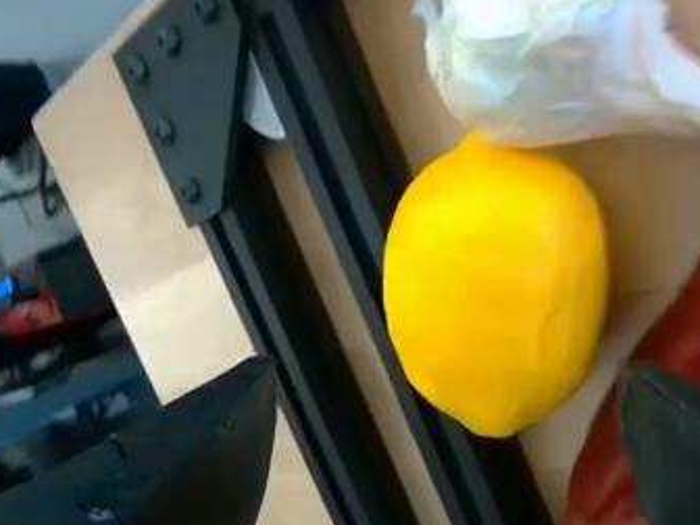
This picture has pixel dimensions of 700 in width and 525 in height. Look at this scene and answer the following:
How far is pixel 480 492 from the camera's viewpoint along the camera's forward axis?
0.187 metres

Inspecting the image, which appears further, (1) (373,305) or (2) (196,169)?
(2) (196,169)

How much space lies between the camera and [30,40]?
1.881 metres

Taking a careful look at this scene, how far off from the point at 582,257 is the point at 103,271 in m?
0.245

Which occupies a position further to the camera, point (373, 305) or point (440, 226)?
point (373, 305)

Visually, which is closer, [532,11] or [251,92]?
[532,11]

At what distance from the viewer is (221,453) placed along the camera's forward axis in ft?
0.270

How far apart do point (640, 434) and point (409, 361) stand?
66 mm

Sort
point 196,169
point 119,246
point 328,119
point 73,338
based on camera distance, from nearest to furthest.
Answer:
point 328,119 → point 196,169 → point 119,246 → point 73,338

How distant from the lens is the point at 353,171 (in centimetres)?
17.7

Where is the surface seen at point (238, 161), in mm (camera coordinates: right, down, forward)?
(-33, -30, 205)

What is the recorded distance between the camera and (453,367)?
0.472ft

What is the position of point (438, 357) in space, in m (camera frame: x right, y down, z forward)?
(0.019, 0.020, 0.145)

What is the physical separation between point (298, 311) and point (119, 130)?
11.5 centimetres

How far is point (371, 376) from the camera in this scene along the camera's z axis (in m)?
0.220

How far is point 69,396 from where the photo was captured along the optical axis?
1.465 m

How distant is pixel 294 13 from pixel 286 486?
189 mm

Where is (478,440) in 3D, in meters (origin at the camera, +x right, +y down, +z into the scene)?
(0.036, 0.050, 0.186)

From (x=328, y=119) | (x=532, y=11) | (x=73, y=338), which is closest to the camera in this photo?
(x=532, y=11)

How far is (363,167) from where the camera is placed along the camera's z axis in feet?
0.583

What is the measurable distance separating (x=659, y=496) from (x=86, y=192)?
0.278 metres

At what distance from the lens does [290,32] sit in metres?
0.174
